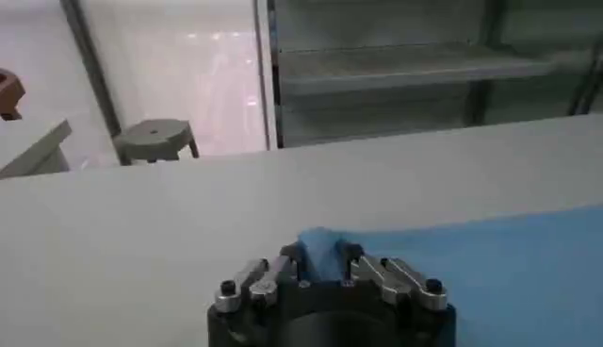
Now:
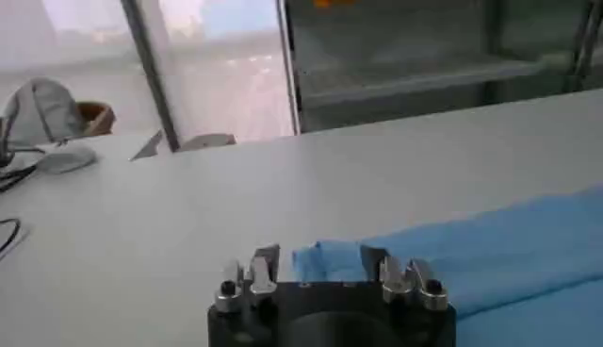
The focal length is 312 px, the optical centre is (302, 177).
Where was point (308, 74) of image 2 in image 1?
[284, 54]
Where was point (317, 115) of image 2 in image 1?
[296, 103]
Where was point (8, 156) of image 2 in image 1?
out of view
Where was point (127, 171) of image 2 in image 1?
out of view
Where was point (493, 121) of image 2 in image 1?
[586, 143]
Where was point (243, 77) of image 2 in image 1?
[204, 53]
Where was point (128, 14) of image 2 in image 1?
out of view
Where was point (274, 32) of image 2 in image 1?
[244, 0]
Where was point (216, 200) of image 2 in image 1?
[131, 309]
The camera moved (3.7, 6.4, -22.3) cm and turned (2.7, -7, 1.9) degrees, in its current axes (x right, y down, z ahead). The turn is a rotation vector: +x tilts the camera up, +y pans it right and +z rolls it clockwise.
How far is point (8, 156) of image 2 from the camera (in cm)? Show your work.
In image 1: out of view, so can't triangulate
Depth by eye: about 63.3 cm
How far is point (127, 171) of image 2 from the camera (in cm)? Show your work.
In image 1: out of view, so can't triangulate
Depth by eye: about 54.9 cm
